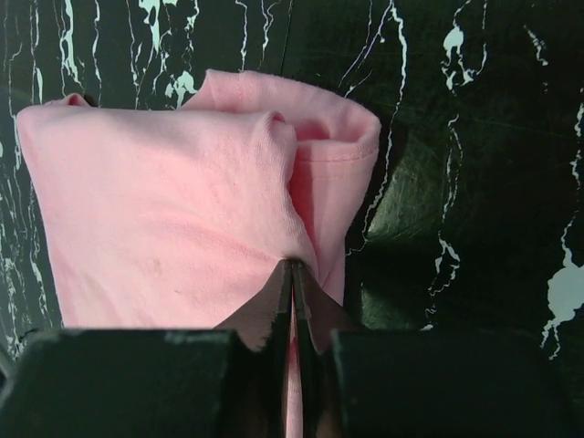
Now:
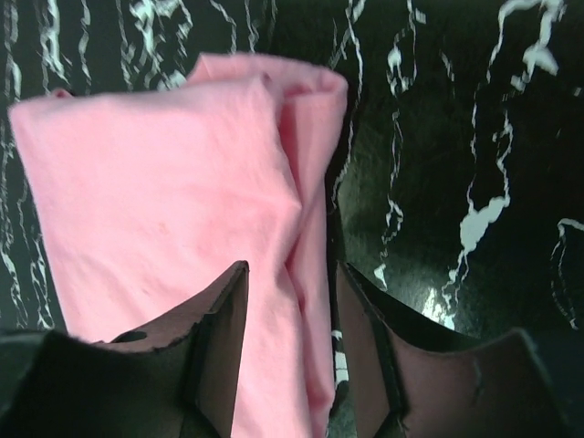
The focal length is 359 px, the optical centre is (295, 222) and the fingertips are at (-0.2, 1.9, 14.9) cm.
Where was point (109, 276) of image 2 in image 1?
[108, 304]
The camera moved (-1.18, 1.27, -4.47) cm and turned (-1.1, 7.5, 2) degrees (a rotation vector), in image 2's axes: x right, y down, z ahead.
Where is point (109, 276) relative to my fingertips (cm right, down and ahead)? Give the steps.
Same point in image 1: (108, 304)
Lens distortion: small
With the camera's turn undone = (108, 304) rotated by (1.1, -7.5, -2) degrees = (48, 311)
Parallax in x = 48 - 109 = -61 px
Pixels from centre = 48 - 295 = -247 px
Depth = (focal length * move right - pixels from centre * move ahead) / parallax = (359 * (-1.18) - (-247) * (-4.47)) / (-61) = (-423.62 - 1104.09) / (-61) = -1527.71 / (-61) = 25.0 cm
Right of the camera = (x - centre x) * depth / focal length = (109 - 295) * 25.0 / 359 = -13.0 cm
Down from the camera = (y - centre y) * depth / focal length = (276 - 222) * 25.0 / 359 = 3.8 cm
Offset = (right, down, depth) - fingertips = (-13.0, 3.8, 25.0) - (-0.2, 1.9, 14.9) = (-12.8, 1.9, 10.1) cm
Between the fingers? no
